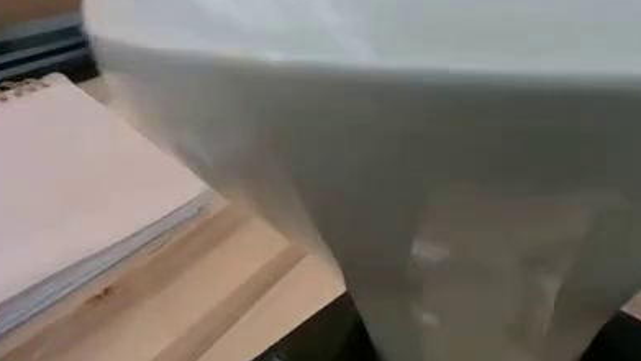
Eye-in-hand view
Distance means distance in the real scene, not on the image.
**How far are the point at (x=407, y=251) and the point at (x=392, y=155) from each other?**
1.5cm

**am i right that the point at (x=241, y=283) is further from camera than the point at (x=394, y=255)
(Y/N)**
Y

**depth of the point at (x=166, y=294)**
27.8cm

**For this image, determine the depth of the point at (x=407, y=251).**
6.6cm

